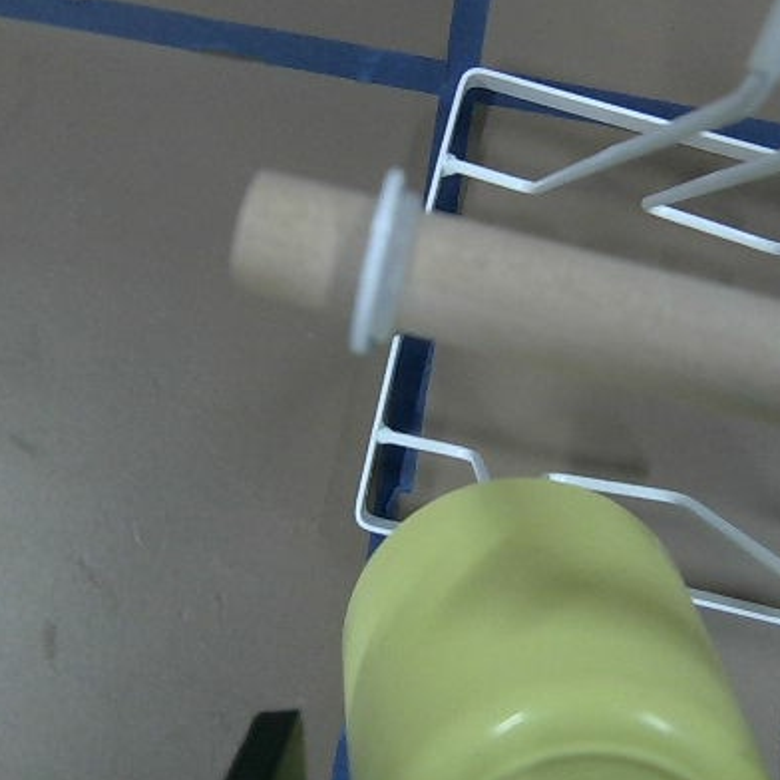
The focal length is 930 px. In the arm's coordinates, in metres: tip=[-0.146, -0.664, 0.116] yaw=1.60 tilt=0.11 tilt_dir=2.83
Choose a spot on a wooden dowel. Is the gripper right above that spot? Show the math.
Wooden dowel: pixel (727, 347)
Spot straight below the gripper: (539, 739)
Gap right in the image ≈ 0.014 m
Gap up in the image ≈ 0.064 m
Image right, in the arm's axes = (cos(yaw), sin(yaw)) = (cos(1.60), sin(1.60)) = (-0.029, 1.000)
Image up, in the arm's axes = (-sin(yaw), cos(yaw)) = (-1.000, -0.029)
Move = gap right * image right + gap up * image up = 0.014 * (-0.029, 1.000) + 0.064 * (-1.000, -0.029) = (-0.064, 0.012) m
New position = tip + move = (-0.146, -0.664) + (-0.064, 0.012) = (-0.210, -0.652) m
Length of the move = sqrt((-0.064)^2 + 0.012^2) = 0.065 m
Lined up (within 0.02 m)? 0.065 >= 0.02, so no
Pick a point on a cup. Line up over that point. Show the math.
Cup: pixel (548, 667)
Spot straight below the gripper: (539, 739)
Gap right in the image ≈ -0.002 m
Gap up in the image ≈ 0.024 m
Image right, in the arm's axes = (cos(yaw), sin(yaw)) = (cos(1.60), sin(1.60)) = (-0.029, 1.000)
Image up, in the arm's axes = (-sin(yaw), cos(yaw)) = (-1.000, -0.029)
Move = gap right * image right + gap up * image up = -0.002 * (-0.029, 1.000) + 0.024 * (-1.000, -0.029) = (-0.024, -0.003) m
New position = tip + move = (-0.146, -0.664) + (-0.024, -0.003) = (-0.170, -0.667) m
Length of the move = sqrt((-0.024)^2 + (-0.003)^2) = 0.024 m
Lined up before moving (within 0.02 m)? 0.024 >= 0.02, so no
